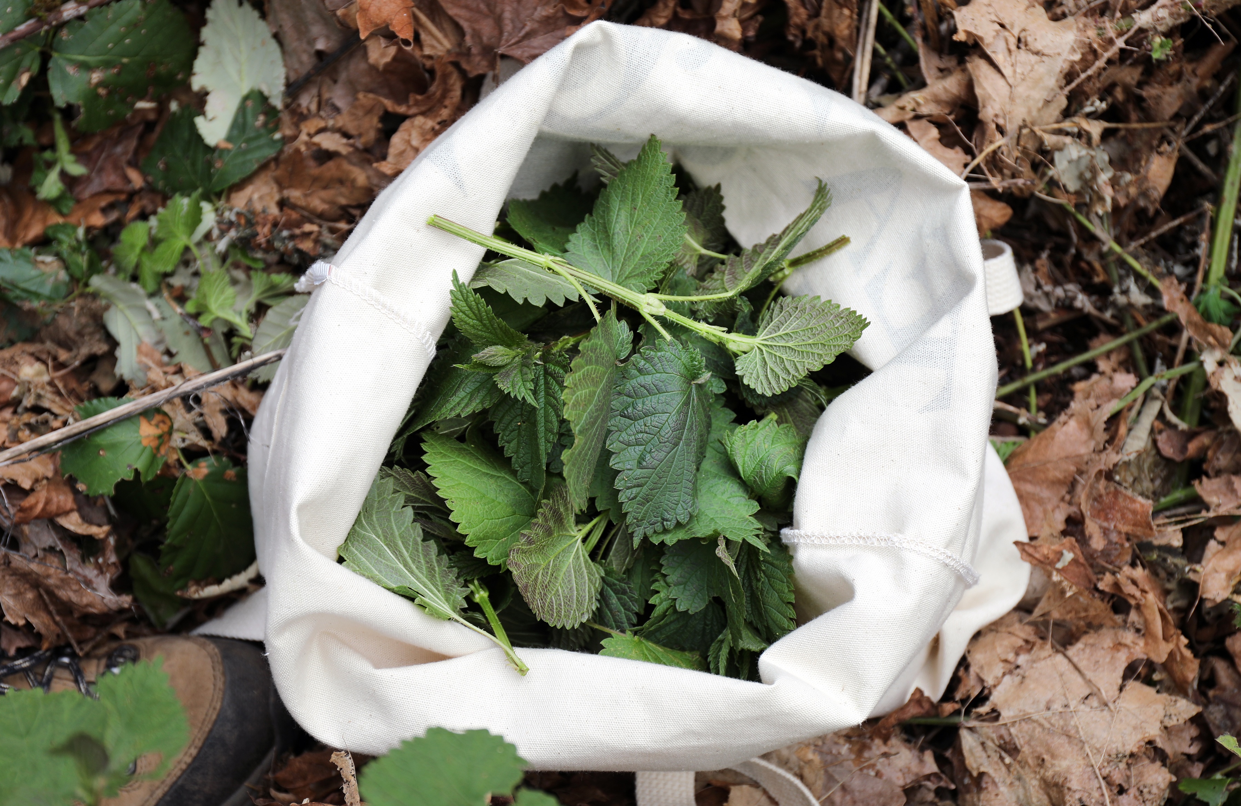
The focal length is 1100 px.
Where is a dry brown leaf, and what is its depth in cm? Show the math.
Location: (1063, 453)
Endpoints: (1026, 530), (1117, 373)
Size in the image = √((1117 - 1026)² + (530 - 373)²) = 181 px
Real size ≈ 8.8 cm
Distance from the camera = focal length × real size / size in the image = 1100 × 8.8 / 181 = 53.5 cm
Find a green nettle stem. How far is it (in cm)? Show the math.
Location: (606, 287)
Endpoints: (427, 220), (755, 343)
Size in the image = √((755 - 427)² + (343 - 220)²) = 350 px
Real size ≈ 13.6 cm
Distance from the camera = focal length × real size / size in the image = 1100 × 13.6 / 350 = 42.7 cm
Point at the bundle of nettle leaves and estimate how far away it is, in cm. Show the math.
Location: (612, 431)
Endpoints: (508, 655), (716, 189)
Size in the image = √((716 - 508)² + (655 - 189)²) = 510 px
Real size ≈ 20.4 cm
Distance from the camera = focal length × real size / size in the image = 1100 × 20.4 / 510 = 44.0 cm
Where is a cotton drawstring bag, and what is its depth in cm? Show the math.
Location: (856, 482)
Endpoints: (211, 631), (980, 271)
Size in the image = √((980 - 211)² + (631 - 271)²) = 849 px
Real size ≈ 33.3 cm
Distance from the camera = focal length × real size / size in the image = 1100 × 33.3 / 849 = 43.1 cm
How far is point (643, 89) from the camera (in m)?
0.443
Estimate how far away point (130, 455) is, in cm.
50.6
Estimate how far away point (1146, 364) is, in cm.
56.4
